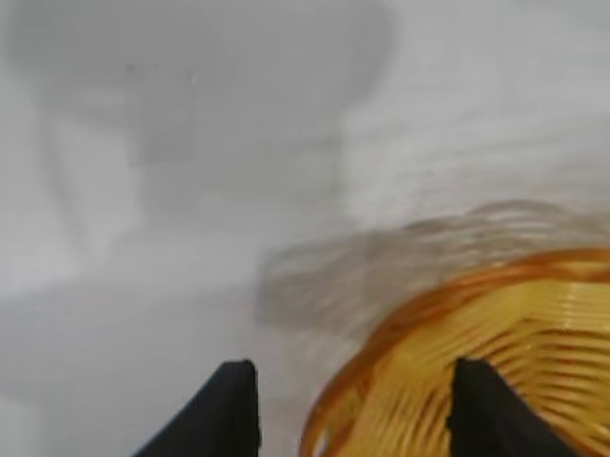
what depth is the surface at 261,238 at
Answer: Looking through the camera, the surface at 261,238 is about 0.195 meters away.
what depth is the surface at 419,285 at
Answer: Looking through the camera, the surface at 419,285 is about 0.194 meters away.
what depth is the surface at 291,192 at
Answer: Looking through the camera, the surface at 291,192 is about 0.193 meters away.
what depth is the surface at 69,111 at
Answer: Looking through the camera, the surface at 69,111 is about 0.195 meters away.
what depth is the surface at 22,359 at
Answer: Looking through the camera, the surface at 22,359 is about 0.204 meters away.
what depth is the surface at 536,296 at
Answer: Looking through the camera, the surface at 536,296 is about 0.177 meters away.
